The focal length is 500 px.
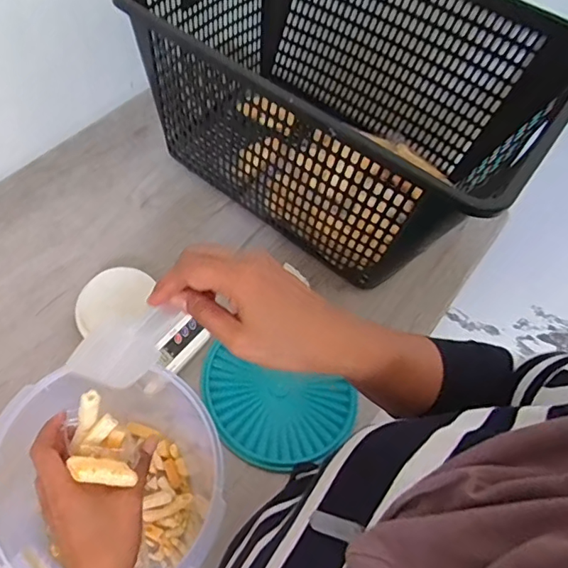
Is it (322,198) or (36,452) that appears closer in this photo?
(36,452)

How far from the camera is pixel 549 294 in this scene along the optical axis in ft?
3.670

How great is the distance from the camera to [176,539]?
1.979 feet

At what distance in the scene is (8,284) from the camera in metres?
0.701

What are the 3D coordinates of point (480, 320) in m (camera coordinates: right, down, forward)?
(0.440, 0.076, 1.259)

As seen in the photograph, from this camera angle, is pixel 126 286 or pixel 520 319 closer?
pixel 126 286

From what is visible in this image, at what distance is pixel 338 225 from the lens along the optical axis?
706mm

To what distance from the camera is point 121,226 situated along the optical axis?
2.595 ft

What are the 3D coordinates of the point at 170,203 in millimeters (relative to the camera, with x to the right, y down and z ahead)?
(-194, -138, 829)

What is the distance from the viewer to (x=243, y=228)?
2.718 ft

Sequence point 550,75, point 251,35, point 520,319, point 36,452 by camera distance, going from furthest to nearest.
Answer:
point 520,319 → point 251,35 → point 550,75 → point 36,452

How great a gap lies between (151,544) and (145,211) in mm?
478

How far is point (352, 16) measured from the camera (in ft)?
2.875

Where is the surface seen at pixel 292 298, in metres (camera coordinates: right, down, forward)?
(0.004, 0.008, 0.339)

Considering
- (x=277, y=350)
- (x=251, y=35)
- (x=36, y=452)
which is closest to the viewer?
(x=277, y=350)

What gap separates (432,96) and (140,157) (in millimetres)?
524

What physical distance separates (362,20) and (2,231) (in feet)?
2.325

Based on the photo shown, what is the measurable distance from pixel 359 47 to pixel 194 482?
2.509 ft

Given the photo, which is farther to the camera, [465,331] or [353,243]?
[465,331]

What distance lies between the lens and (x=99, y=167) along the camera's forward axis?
0.841m

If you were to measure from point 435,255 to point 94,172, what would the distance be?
0.603 metres

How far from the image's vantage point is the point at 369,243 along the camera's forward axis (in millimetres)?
702
